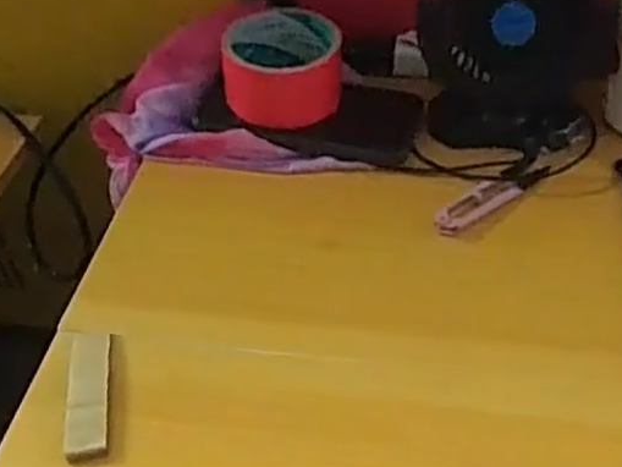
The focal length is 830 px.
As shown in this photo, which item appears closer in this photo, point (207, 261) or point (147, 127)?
point (207, 261)

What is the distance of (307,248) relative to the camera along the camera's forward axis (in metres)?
0.560

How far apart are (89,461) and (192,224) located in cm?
18.1

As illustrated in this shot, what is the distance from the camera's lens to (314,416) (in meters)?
0.480

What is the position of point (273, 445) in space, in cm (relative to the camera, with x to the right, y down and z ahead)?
(-2.1, 11.9, 46.7)

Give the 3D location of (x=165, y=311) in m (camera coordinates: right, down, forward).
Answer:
(-0.090, 0.048, 0.515)

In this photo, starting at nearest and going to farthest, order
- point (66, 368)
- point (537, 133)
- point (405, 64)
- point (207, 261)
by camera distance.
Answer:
1. point (66, 368)
2. point (207, 261)
3. point (537, 133)
4. point (405, 64)

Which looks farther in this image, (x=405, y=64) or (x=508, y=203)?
(x=405, y=64)

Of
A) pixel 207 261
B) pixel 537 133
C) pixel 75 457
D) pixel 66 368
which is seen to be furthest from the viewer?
pixel 537 133

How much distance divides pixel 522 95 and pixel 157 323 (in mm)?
302

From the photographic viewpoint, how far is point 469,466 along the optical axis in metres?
0.457

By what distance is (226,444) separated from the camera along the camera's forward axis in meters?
0.464

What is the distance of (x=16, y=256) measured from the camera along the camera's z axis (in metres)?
1.152

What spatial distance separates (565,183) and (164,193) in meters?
0.276

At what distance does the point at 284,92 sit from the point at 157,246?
15.4 cm

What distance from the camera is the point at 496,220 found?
556 millimetres

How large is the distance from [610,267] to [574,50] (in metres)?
0.170

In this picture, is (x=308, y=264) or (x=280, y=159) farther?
(x=280, y=159)

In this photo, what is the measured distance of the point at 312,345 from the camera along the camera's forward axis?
20.14 inches

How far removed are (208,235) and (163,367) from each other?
0.107m

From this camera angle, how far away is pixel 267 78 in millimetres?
613

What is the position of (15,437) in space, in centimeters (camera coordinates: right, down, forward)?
(-16.2, 11.2, 45.7)

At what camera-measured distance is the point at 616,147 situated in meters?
0.591
